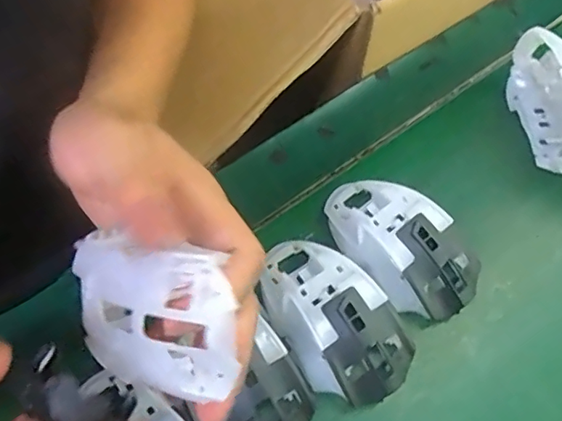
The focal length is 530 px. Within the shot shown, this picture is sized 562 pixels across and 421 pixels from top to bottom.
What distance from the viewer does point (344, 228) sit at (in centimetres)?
36.1

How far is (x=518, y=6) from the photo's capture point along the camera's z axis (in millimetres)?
505

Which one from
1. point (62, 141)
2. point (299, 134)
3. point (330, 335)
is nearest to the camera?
point (62, 141)

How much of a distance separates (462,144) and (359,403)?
0.828 feet

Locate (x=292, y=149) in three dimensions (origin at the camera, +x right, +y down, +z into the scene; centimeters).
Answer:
(0.9, -4.7, 41.0)

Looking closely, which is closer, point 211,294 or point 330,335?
point 211,294

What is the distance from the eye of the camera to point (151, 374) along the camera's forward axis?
195mm

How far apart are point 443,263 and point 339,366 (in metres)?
0.096

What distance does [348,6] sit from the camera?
0.396 metres

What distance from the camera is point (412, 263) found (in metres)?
0.336

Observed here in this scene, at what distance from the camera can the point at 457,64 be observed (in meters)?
0.473

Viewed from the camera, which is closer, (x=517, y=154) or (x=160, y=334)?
(x=160, y=334)

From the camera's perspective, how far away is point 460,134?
46.1 cm

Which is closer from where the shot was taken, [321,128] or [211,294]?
[211,294]

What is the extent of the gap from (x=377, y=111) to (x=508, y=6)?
0.630ft

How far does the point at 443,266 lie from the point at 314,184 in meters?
0.116

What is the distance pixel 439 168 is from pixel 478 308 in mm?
154

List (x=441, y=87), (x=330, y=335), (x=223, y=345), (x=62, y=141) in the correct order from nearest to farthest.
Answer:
(x=223, y=345)
(x=62, y=141)
(x=330, y=335)
(x=441, y=87)

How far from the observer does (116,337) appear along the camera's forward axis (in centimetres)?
20.1

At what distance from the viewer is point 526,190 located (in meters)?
0.423

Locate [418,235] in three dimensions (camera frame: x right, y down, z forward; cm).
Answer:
(8.9, 1.6, 34.1)

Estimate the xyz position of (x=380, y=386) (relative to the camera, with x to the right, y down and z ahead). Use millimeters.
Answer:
(59, 104, 313)
